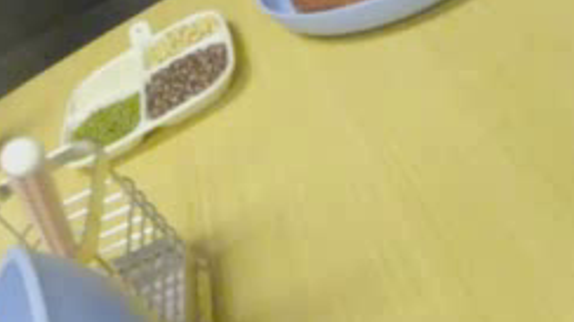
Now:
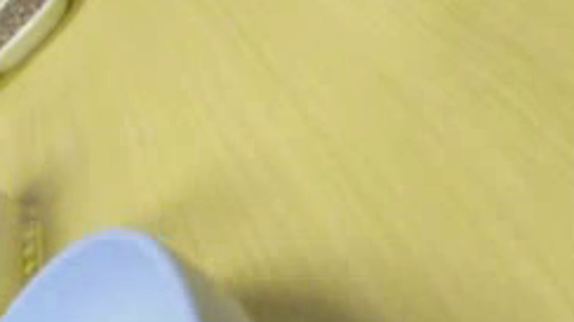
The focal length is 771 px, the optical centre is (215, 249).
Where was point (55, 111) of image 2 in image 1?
[220, 180]
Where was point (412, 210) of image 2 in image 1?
out of view
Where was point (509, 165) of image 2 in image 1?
out of view
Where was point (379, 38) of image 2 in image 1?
[503, 199]
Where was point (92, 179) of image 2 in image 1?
[260, 250]
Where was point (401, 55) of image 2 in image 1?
[517, 217]
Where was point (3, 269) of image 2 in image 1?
[182, 303]
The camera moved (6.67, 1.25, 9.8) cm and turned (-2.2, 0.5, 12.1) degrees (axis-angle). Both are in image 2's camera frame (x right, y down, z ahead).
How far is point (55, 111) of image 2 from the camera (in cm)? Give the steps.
In image 1: (220, 180)
Lens distortion: too large to triangulate
Estimated depth ≈ 36.6 cm
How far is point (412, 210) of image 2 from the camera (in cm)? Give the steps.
In image 1: out of view, so can't triangulate
Estimated depth ≈ 19.1 cm
